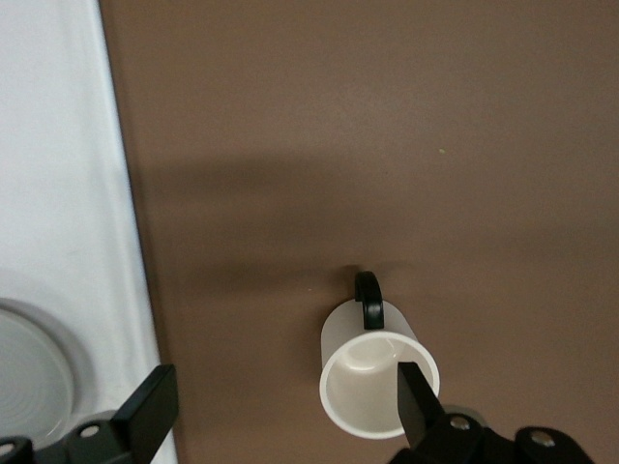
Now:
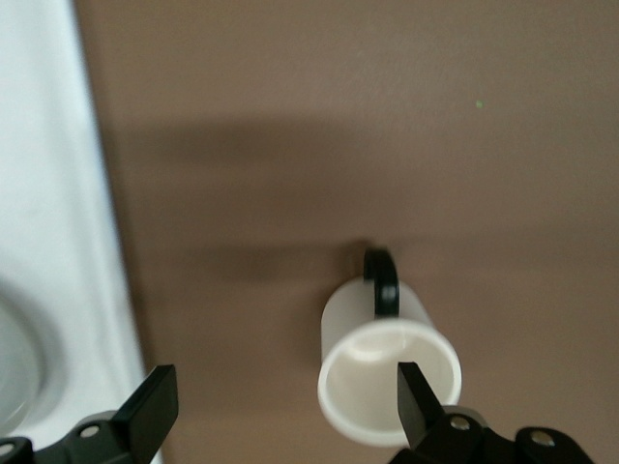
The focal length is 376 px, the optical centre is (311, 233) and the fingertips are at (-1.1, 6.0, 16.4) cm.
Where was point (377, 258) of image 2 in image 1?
[364, 278]
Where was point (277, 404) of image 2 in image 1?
[284, 415]
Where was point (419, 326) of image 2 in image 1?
[403, 337]
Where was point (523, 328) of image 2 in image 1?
[496, 338]
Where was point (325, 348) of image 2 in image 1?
[324, 359]
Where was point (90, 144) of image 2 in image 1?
[122, 182]
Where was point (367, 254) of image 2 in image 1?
[356, 276]
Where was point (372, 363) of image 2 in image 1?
[365, 370]
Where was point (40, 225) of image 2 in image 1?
[78, 262]
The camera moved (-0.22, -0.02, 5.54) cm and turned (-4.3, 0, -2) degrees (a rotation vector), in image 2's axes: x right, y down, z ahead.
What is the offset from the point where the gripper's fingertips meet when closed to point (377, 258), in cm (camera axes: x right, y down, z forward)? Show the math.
In image 1: (364, 278)
Lens distortion: small
Corrected for the turn = (364, 278) rotated by (4.3, 0, 2) degrees = (363, 251)
Parallax in x = 363 - 377 = -14 px
Pixels from centre = 363 - 311 = 52 px
Depth = (focal length · move right - pixels from centre · move ahead) / parallax = (376 · (-0.22) - 52 · 5.54) / (-14) = (-82.72 - 288.08) / (-14) = -370.8 / (-14) = 26.5 cm
Right of the camera = (x - centre x) · depth / focal length = (377 - 311) · 26.5 / 376 = 4.7 cm
Down from the camera = (y - centre y) · depth / focal length = (258 - 233) · 26.5 / 376 = 1.8 cm
Offset = (right, down, depth) - fingertips = (4.7, 1.8, 26.5) - (-1.1, 6.0, 16.4) = (5.8, -4.2, 10.1) cm
Would the fingertips close on that exact spot? no
